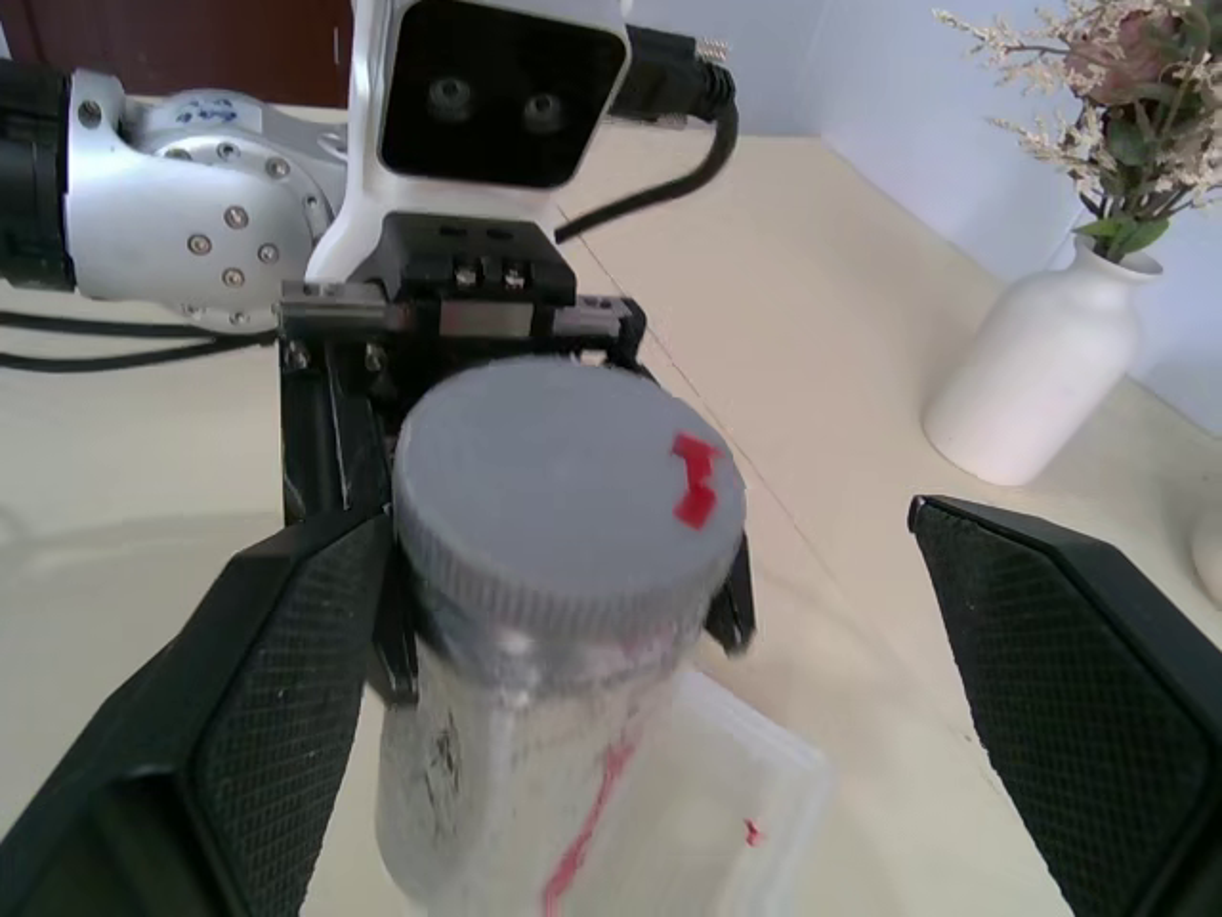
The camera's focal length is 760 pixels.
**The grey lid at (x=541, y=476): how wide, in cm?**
Something like 4.5 cm.

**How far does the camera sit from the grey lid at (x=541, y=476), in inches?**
It's 3.8 in away.

